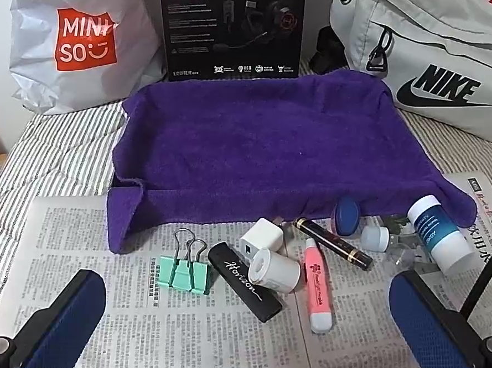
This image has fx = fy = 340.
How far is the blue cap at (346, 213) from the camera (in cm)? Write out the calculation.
True span ≈ 3.5 cm
Edges: (346, 197), (346, 236)
Span in the image = 236 − 197 = 39 px
Depth = focal length × true span ÷ span in the image = 340 × 3.5 ÷ 39 = 30.5 cm
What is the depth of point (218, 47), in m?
0.488
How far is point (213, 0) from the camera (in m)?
0.436
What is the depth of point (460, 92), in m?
0.400
